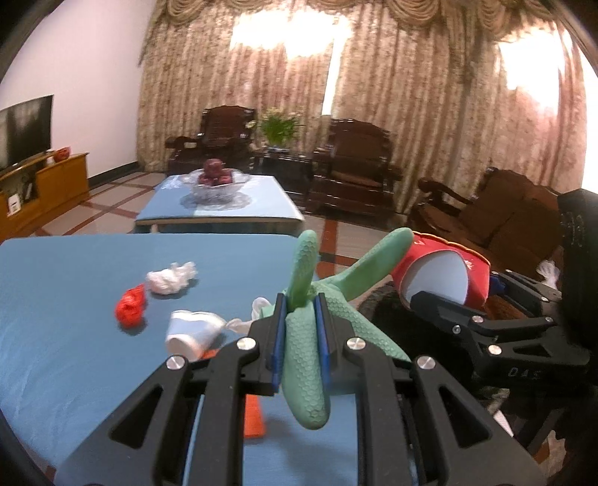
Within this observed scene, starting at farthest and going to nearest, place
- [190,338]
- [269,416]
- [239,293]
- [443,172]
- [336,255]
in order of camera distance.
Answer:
1. [443,172]
2. [336,255]
3. [239,293]
4. [190,338]
5. [269,416]

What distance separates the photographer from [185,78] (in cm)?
235.9

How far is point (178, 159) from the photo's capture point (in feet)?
7.126

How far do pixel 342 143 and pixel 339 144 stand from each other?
30mm

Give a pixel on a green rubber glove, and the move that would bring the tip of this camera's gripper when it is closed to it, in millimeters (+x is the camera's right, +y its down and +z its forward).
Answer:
(305, 354), offset (2, 10, -43)

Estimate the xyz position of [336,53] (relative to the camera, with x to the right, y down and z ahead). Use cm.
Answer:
(42.5, -232.0, 203.7)

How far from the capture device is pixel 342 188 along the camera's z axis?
2038 mm

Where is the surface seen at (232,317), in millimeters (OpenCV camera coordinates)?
(-114, 119, 359)

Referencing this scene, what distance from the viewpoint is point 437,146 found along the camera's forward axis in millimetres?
2344

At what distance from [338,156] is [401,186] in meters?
0.915

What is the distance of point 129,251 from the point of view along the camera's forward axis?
45.1 cm

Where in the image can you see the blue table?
(67,299)

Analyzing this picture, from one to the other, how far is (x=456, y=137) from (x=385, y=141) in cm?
106.3

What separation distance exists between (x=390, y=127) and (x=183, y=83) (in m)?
2.944

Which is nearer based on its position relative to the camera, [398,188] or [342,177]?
[342,177]

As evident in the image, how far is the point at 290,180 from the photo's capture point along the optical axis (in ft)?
7.635

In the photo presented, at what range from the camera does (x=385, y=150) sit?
2352mm

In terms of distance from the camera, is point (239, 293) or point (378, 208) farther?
point (378, 208)

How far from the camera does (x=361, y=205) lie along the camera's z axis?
6.755ft
